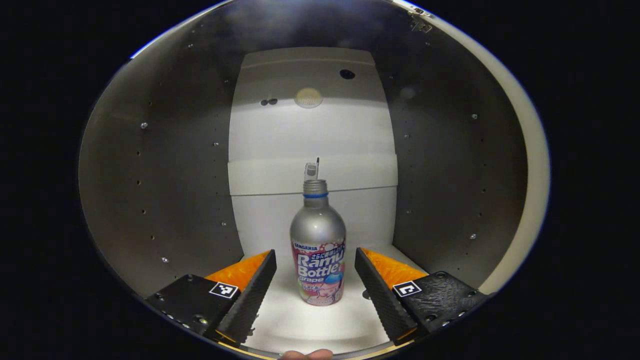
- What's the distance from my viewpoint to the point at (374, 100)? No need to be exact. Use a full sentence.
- Measured from the camera, the point at (374, 100) is 295 mm away.
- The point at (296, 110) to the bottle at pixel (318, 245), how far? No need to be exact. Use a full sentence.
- The straight-line distance between the point at (296, 110) and the bottle at pixel (318, 245) is 274 mm.
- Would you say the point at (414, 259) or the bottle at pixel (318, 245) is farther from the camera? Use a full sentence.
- Depth comparison of the point at (414, 259) and the bottle at pixel (318, 245): the farther is the point at (414, 259).
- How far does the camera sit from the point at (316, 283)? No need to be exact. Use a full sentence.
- From the lens, the point at (316, 283) is about 138 mm away.
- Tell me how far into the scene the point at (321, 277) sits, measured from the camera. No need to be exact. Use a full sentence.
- The estimated depth of the point at (321, 277) from the camera is 136 mm.
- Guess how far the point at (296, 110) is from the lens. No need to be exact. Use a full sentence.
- The image puts the point at (296, 110) at a depth of 285 mm.
